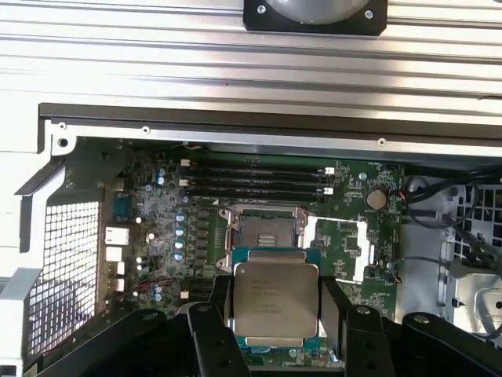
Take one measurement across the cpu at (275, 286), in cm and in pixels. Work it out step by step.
Actual size ~ 5.1 cm
Edges: (274, 348), (276, 248)
Size in pixels = sqrt((276 - 274)**2 + (348 - 248)**2) = 100 px
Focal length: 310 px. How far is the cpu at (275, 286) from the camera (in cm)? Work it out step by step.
Depth = focal length * actual size / size in pixels = 310 * 5.1 / 100 = 15.8 cm
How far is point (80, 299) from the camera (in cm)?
27.3
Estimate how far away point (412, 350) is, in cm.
10.3
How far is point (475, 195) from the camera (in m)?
0.283
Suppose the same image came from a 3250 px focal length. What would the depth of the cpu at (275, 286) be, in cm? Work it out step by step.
Depth = focal length * actual size / size in pixels = 3250 * 5.1 / 100 = 165.8 cm
